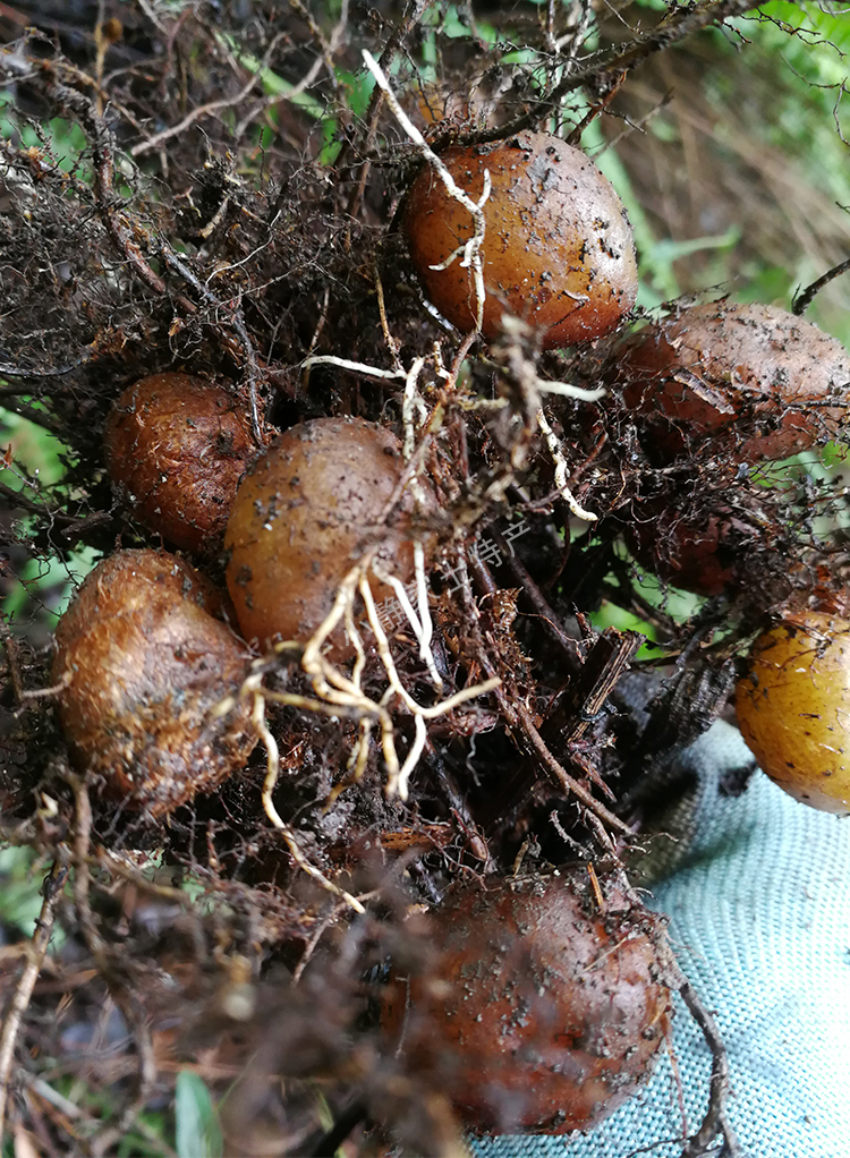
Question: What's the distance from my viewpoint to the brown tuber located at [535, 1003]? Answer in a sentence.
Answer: Along the camera's viewing axis, the brown tuber located at [535, 1003] is 99 millimetres out.

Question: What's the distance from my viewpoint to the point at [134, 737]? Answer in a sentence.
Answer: Along the camera's viewing axis, the point at [134, 737] is 94 millimetres out.

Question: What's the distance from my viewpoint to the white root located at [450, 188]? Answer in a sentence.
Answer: Along the camera's viewing axis, the white root located at [450, 188] is 102 millimetres out.

